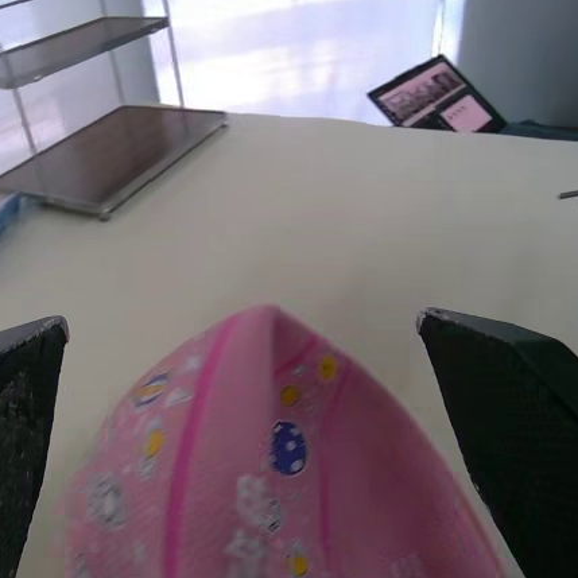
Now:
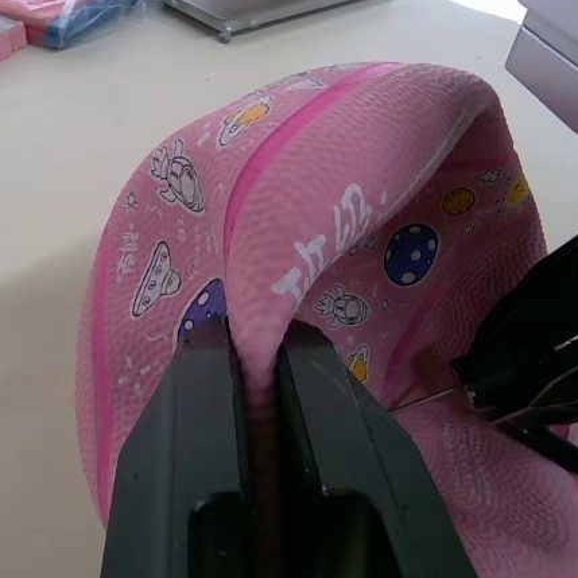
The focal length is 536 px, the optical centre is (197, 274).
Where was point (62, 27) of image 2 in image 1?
out of view
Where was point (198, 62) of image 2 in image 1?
[91, 249]
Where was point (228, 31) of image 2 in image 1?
[105, 212]
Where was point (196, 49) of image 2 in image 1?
[84, 237]
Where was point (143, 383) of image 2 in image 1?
out of view
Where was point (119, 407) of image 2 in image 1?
out of view
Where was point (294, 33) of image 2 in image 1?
[160, 191]
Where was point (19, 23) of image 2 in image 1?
out of view
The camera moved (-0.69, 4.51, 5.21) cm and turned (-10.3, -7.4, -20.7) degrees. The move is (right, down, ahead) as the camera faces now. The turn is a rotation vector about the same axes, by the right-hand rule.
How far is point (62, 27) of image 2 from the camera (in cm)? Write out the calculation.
Same point in image 1: out of view, so can't triangulate
Depth by eye ≈ 44.8 cm
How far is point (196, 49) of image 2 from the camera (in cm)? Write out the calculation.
Same point in image 1: (84, 237)
Lens distortion: small
With the camera's turn undone = (84, 237) rotated by (10.3, 7.4, 20.7) degrees = (189, 115)
Shift in y = 115 - 49 = 66 px
Pixels from centre = 115 - 274 = -159 px
Depth = (focal length · move down - pixels from centre · move ahead) / shift = (536 · 4.51 - (-159) · 5.21) / 66 = (2417.36 - (-828.39)) / 66 = 3245.75 / 66 = 49.2 cm
